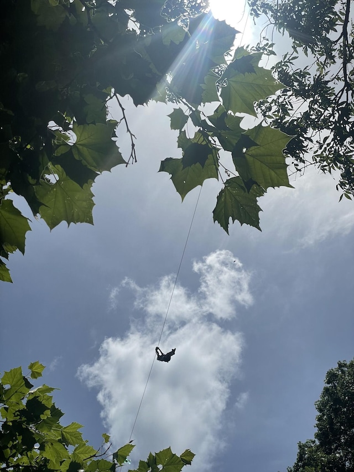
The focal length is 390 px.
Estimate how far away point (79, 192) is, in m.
0.89
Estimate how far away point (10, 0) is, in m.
0.76
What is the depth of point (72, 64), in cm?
81.2
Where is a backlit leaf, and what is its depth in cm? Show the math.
Pixel: (64, 200)
Edges: (40, 182), (92, 221)
Apparent size = √((92 - 40)² + (221 - 182)²) = 65 px
Actual size ≈ 15.0 cm
Distance = focal length × actual size / apparent size = 390 × 15.0 / 65 = 90.0 cm
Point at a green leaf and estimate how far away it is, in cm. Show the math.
Pixel: (192, 163)
Edges: (176, 189), (207, 139)
Apparent size = √((207 - 176)² + (189 - 139)²) = 59 px
Actual size ≈ 14.0 cm
Distance = focal length × actual size / apparent size = 390 × 14.0 / 59 = 92.5 cm
